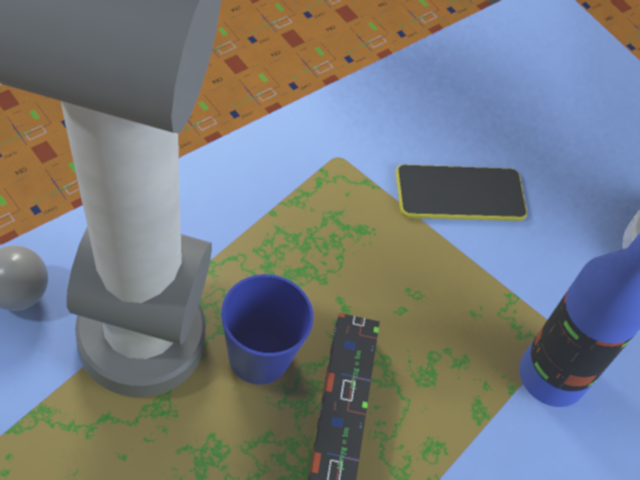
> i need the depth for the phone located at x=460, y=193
1.244 m.
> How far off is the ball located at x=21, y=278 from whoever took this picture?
1.044 m.
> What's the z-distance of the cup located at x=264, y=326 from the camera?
1.108 m.
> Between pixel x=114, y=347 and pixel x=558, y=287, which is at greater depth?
Pixel x=558, y=287.
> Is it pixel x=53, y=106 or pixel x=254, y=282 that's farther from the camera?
Pixel x=53, y=106.
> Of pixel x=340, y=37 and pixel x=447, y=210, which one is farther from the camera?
Pixel x=340, y=37.
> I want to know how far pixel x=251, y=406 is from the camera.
1.071 m.
